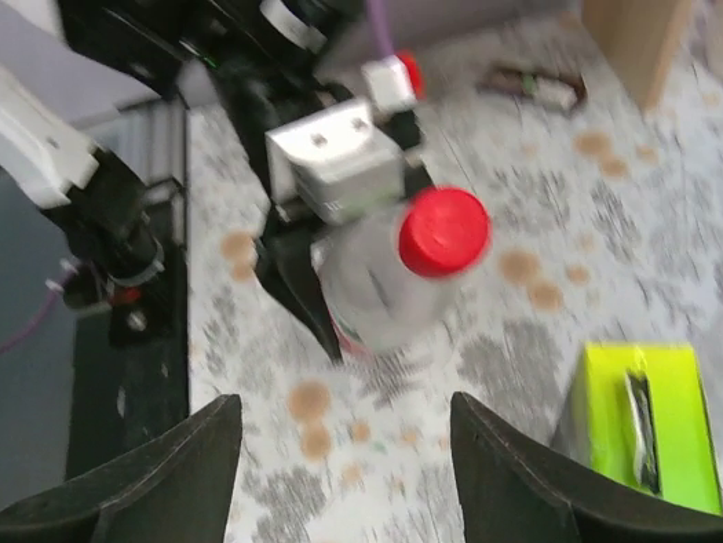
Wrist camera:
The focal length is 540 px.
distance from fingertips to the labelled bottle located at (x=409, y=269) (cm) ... 6.5
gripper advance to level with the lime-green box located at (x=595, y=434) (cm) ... 4.8
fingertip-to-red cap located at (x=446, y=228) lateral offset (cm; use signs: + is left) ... -3.3
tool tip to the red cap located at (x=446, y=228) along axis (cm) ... 6.3
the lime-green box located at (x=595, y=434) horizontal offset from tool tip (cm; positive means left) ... -11.7
